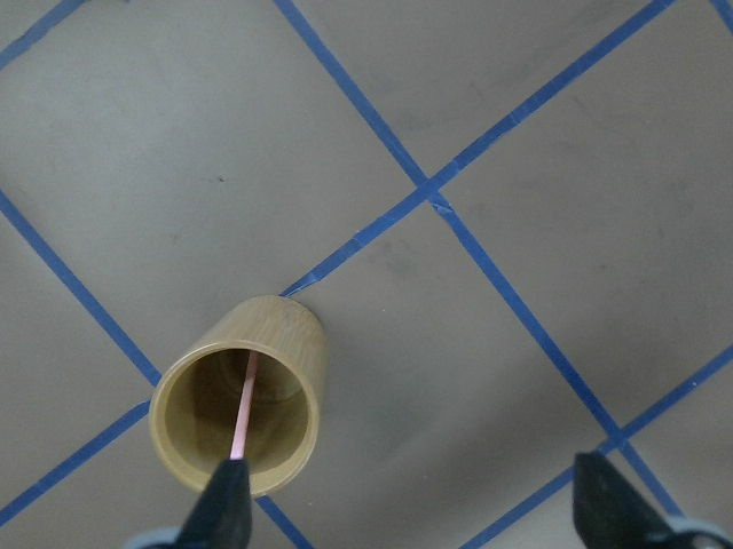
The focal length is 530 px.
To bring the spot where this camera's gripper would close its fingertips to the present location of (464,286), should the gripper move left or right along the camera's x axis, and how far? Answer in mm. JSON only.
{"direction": "right", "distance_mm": 57}

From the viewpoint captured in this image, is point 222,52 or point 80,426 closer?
point 222,52

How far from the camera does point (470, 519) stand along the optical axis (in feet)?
1.32

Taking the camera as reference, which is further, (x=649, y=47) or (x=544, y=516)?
(x=544, y=516)

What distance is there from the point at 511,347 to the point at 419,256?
0.311 feet

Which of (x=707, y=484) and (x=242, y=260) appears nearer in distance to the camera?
(x=242, y=260)

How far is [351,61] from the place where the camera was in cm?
36.1

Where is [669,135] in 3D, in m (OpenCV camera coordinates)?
(0.210, -0.098, 0.372)

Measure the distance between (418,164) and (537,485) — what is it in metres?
0.26

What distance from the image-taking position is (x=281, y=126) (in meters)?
0.36

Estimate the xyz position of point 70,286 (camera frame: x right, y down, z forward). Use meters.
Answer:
(-0.210, 0.008, 0.374)

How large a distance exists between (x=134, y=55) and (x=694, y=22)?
382 mm

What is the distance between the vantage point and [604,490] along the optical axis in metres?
0.13

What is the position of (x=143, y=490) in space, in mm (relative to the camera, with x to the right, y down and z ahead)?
(-167, 160, 393)

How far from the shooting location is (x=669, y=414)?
0.40m

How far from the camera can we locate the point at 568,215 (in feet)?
1.24

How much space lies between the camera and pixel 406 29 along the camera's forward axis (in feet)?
1.18

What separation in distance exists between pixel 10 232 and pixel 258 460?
24.3 centimetres

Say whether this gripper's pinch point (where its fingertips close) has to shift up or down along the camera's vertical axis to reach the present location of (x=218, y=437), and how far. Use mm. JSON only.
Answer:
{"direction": "down", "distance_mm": 37}

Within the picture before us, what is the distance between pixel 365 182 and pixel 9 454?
12.87 inches

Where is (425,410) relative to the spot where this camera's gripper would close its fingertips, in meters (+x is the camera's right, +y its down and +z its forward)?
(0.030, 0.042, 0.232)

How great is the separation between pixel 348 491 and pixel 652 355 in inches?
9.69

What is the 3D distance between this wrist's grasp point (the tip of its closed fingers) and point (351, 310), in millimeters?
225

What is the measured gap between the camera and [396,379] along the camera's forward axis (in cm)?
38.9

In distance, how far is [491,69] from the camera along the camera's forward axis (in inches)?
14.33
